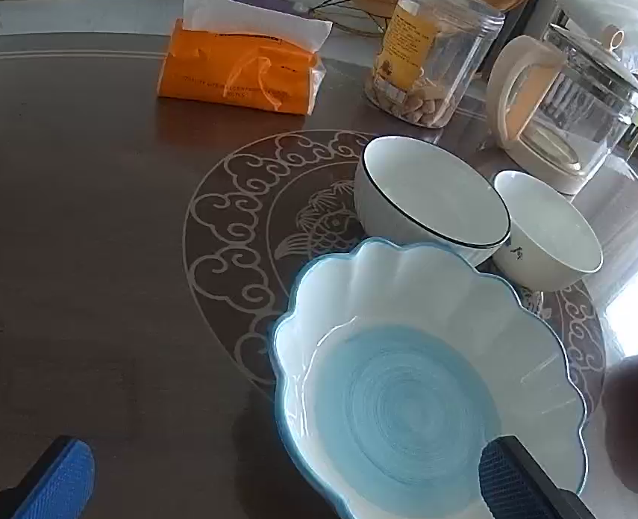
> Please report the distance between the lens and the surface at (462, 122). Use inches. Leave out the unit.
22.0
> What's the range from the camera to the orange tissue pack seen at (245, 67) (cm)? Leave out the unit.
39.1
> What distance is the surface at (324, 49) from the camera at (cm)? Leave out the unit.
192.9
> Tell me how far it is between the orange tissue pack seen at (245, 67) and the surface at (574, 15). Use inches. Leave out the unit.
81.8
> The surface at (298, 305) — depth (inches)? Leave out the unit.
8.3
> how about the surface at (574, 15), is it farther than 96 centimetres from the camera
yes
